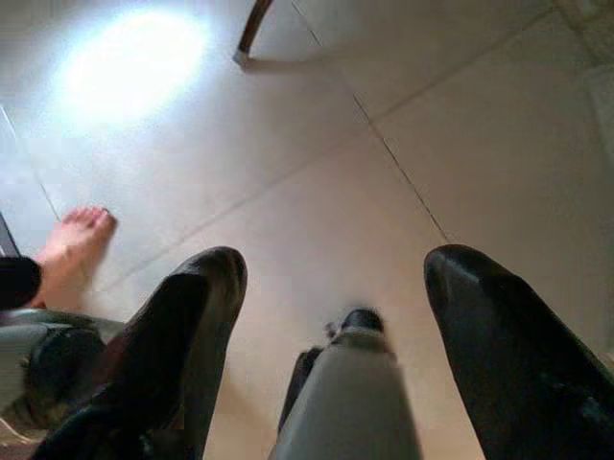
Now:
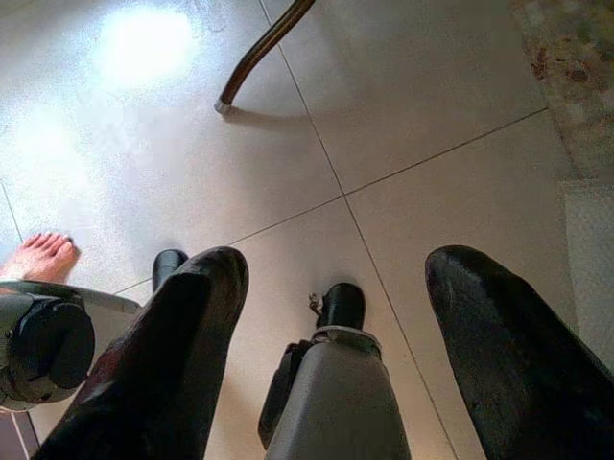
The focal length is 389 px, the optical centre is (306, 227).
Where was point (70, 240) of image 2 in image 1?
[107, 210]
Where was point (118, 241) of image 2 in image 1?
[153, 205]
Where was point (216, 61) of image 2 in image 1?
[228, 19]
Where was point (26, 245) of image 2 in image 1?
[64, 221]
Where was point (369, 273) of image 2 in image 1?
[407, 195]
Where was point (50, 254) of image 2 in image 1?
[89, 225]
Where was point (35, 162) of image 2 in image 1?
[63, 143]
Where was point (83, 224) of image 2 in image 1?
[118, 194]
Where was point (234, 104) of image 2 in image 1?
[251, 56]
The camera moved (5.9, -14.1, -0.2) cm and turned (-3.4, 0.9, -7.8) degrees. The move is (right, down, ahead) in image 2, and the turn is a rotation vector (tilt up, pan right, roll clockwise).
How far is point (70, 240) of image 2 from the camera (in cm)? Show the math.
Match in image 1: (107, 210)
Lens distortion: small
With the camera's turn undone = (107, 210) rotated by (3.4, -0.9, 7.8) degrees = (104, 159)
Shift in y = 159 - 240 = -81 px
Pixels from centre = 159 - 227 = -68 px
Depth = (focal length × move down - pixels from centre × move ahead) / shift = (389 × (-14.1) - (-68) × (-0.2)) / (-81) = (-5484.9 - 13.6) / (-81) = -5498.5 / (-81) = 67.9 cm
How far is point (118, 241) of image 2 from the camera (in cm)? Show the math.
Match in image 1: (153, 205)
Lens distortion: small
With the camera's turn undone = (153, 205) rotated by (3.4, -0.9, 7.8) degrees = (151, 160)
Shift in y = 160 - 241 = -81 px
Pixels from centre = 160 - 227 = -67 px
Depth = (focal length × move down - pixels from centre × move ahead) / shift = (389 × (-14.1) - (-67) × (-0.2)) / (-81) = (-5484.9 - 13.4) / (-81) = -5498.3 / (-81) = 67.9 cm
